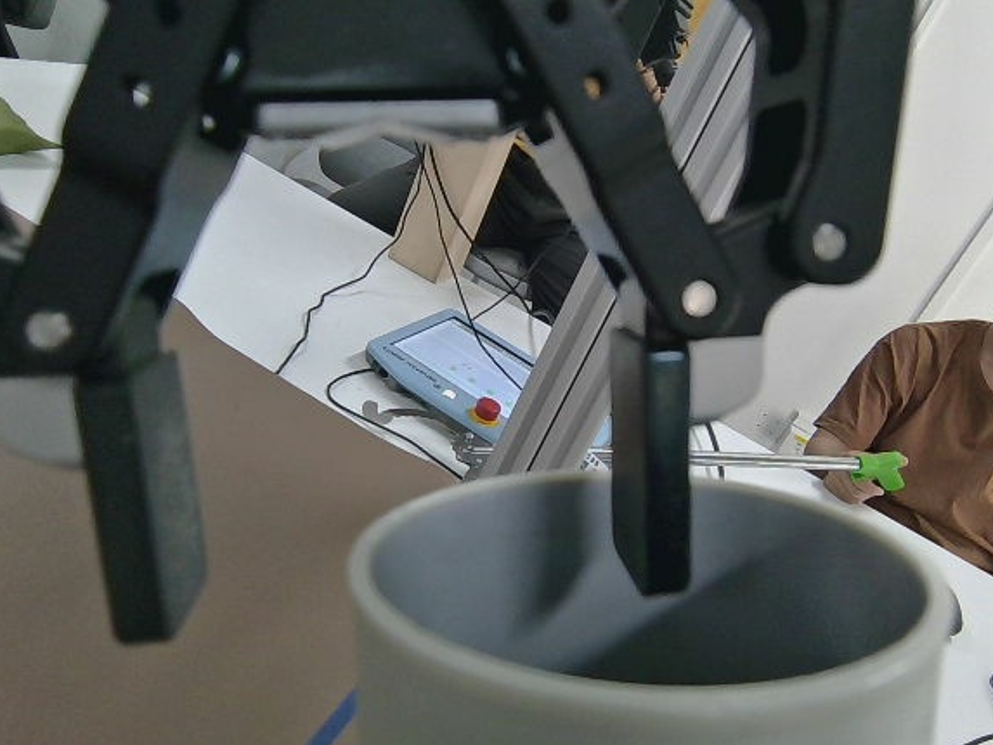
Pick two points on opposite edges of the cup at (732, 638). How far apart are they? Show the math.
Actual size: about 8.0 cm
Opposite edges: (357, 638), (947, 638)
Size in pixels = 947 - 357 = 590 px
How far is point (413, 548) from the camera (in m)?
0.142
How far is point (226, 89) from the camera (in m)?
0.099
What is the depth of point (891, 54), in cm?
11.0
